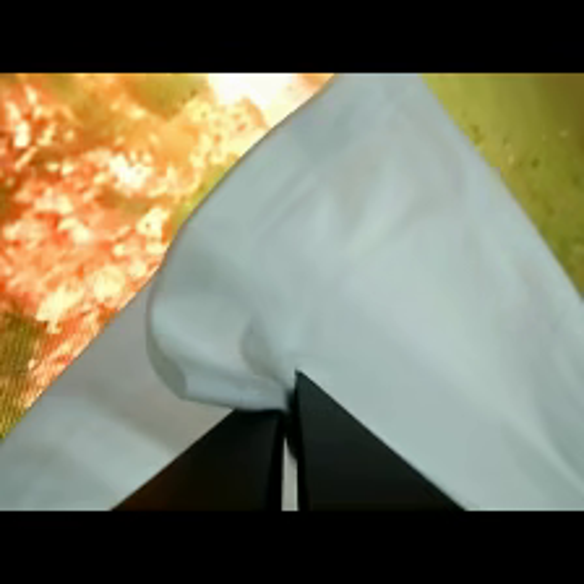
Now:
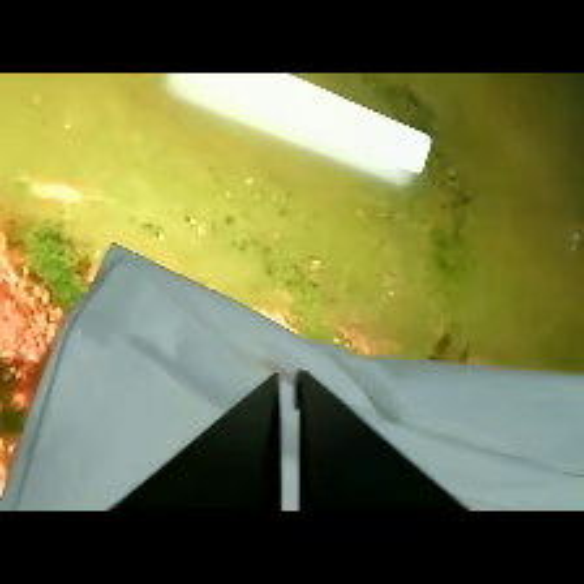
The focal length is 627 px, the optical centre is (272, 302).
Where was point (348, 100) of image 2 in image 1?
out of view
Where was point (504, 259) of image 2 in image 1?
out of view
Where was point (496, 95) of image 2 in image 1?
out of view
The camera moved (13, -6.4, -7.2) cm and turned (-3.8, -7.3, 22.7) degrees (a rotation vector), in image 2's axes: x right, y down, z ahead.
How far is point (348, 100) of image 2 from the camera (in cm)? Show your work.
Same point in image 1: out of view, so can't triangulate
Depth by eye ≈ 32.7 cm
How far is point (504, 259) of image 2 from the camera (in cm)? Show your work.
Same point in image 1: out of view, so can't triangulate
Depth by eye ≈ 37.2 cm
